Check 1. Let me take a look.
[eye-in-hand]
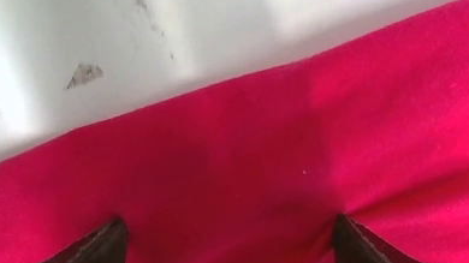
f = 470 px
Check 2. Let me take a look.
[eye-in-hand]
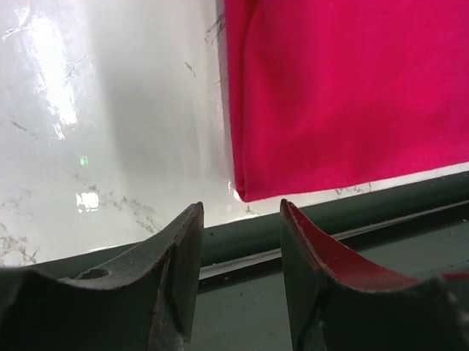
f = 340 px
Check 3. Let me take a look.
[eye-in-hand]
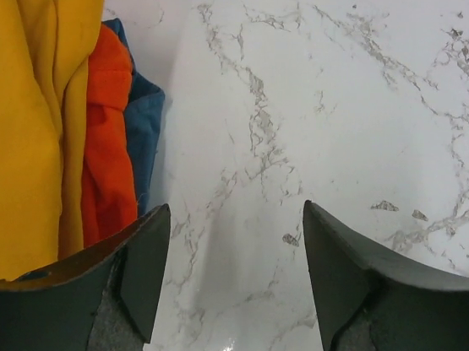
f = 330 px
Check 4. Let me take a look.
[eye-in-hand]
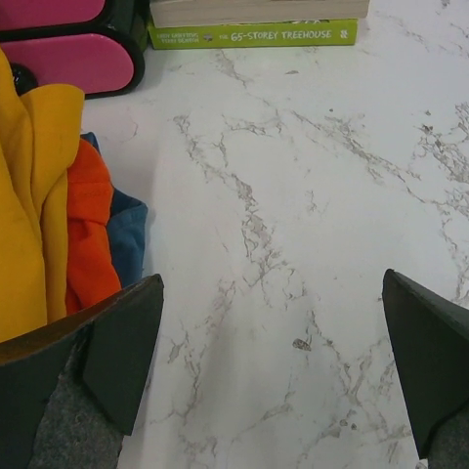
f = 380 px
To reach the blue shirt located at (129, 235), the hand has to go left.
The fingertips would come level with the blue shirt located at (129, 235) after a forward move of 2.7 inches.
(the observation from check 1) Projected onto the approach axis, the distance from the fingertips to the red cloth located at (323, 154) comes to 0.4 inches.
